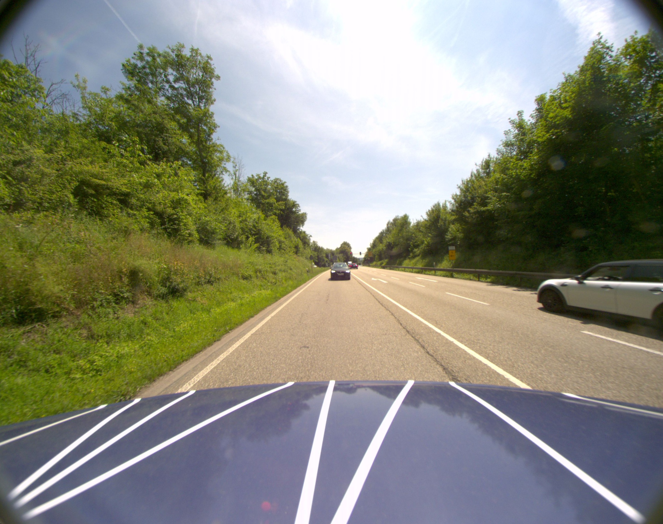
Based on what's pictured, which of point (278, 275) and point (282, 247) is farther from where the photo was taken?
point (282, 247)

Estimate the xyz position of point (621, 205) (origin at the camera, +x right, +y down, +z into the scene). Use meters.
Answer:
(13.73, -2.81, 11.06)

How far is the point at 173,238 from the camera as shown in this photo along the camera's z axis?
9757 mm

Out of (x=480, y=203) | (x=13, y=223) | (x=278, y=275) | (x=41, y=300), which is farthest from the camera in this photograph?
(x=480, y=203)

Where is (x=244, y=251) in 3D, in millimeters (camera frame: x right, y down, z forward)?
(-6824, -1046, 17977)

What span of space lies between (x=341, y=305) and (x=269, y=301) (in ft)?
10.7

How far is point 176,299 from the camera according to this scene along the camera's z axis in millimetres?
7028

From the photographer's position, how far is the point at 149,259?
690 centimetres

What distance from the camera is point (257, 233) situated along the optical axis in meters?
20.7

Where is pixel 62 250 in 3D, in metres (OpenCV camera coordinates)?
(-5.90, -0.30, 5.07)

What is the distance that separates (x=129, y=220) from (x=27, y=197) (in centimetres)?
249

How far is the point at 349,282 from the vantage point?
18.9 meters

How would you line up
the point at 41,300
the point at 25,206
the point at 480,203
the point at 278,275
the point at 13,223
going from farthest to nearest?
the point at 480,203
the point at 278,275
the point at 25,206
the point at 13,223
the point at 41,300

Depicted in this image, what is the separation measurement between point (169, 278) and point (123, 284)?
4.33 feet

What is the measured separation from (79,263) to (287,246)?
25743 mm

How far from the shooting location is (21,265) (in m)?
3.94

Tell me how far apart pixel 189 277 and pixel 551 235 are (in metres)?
19.9

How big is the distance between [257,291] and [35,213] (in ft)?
25.9

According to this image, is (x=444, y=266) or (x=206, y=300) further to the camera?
(x=444, y=266)

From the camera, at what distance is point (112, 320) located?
4.98 metres

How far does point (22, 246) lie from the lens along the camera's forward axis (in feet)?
15.3

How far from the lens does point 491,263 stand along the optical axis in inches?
743

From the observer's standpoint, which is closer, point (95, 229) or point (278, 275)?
point (95, 229)
